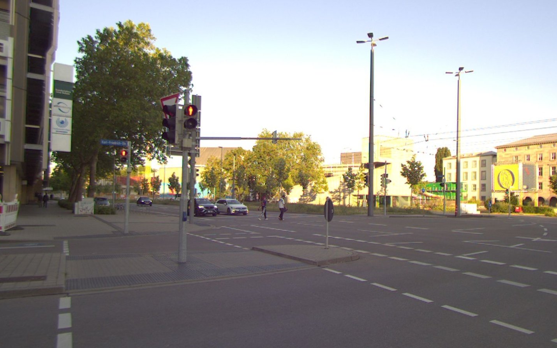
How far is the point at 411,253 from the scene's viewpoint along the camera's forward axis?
9.42 meters

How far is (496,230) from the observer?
52.4ft

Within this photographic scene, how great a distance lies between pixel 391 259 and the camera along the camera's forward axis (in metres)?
8.34

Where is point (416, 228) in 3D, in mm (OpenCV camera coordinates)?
(6070, 2328, 16723)

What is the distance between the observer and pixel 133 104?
28687 millimetres

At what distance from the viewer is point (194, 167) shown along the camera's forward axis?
2332cm

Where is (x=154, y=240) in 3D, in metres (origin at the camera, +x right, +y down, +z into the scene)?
(-3.84, 2.00, 11.97)

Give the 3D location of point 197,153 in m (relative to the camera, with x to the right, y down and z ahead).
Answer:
(-5.08, -1.21, 24.27)

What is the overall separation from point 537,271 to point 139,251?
8579 millimetres

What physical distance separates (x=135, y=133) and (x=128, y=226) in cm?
2753

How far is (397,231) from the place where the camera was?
1569cm

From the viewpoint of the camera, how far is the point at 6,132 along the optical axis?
19.7 meters

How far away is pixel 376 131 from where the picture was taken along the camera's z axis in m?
72.1

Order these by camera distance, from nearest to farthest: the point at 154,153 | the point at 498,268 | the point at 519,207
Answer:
the point at 498,268, the point at 154,153, the point at 519,207

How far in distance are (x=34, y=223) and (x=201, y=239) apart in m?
9.05

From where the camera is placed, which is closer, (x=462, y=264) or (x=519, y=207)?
(x=462, y=264)

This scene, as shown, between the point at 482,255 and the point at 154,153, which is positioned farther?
the point at 154,153

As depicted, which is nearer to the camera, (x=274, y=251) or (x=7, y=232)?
(x=274, y=251)

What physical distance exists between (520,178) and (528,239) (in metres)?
61.5

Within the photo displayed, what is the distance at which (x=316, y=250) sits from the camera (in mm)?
9035

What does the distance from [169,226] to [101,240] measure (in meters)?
5.93

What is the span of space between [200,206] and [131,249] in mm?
24151

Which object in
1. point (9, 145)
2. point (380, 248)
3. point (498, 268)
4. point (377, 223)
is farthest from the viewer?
point (9, 145)
